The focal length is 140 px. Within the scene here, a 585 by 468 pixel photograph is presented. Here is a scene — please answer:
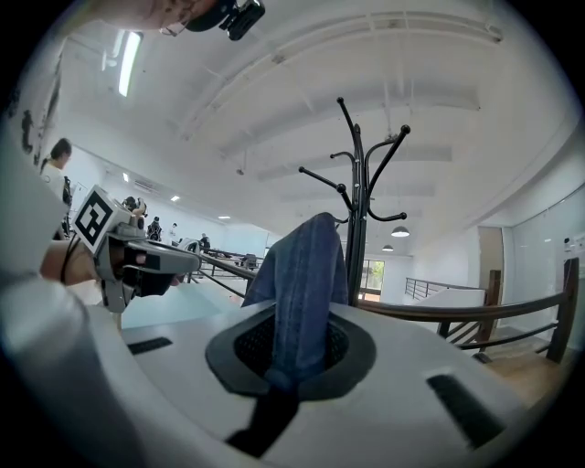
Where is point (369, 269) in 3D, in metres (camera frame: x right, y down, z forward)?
(3.839, 1.887, 6.216)

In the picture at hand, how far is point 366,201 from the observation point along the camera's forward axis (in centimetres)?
38.0

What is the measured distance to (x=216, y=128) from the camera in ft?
8.036

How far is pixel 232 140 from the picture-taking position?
2.875m

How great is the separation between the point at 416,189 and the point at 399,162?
1229 millimetres

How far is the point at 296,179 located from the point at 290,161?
2.697 feet

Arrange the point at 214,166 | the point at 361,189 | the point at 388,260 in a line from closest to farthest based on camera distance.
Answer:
1. the point at 361,189
2. the point at 214,166
3. the point at 388,260

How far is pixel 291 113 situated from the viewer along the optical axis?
2.141 meters

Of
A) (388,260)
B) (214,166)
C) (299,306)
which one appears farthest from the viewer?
(388,260)

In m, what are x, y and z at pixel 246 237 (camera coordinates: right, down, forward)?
(-2.036, 0.262, 5.915)

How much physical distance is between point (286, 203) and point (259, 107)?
421.7cm

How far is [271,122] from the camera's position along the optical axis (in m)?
2.367

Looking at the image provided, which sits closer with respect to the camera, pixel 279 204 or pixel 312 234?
pixel 312 234

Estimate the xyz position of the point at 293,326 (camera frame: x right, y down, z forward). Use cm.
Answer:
(0.1, 6.5, 8.3)

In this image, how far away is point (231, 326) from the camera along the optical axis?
0.066 m

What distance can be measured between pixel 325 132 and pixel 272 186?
2884 millimetres

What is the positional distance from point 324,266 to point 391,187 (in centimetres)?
458.2

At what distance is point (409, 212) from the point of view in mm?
4042

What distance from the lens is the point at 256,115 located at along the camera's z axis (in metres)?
2.219

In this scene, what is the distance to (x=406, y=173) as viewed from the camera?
9.097 ft

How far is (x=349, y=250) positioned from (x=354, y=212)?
0.373ft

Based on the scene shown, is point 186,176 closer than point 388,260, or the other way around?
point 186,176

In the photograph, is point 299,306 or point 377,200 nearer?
point 299,306
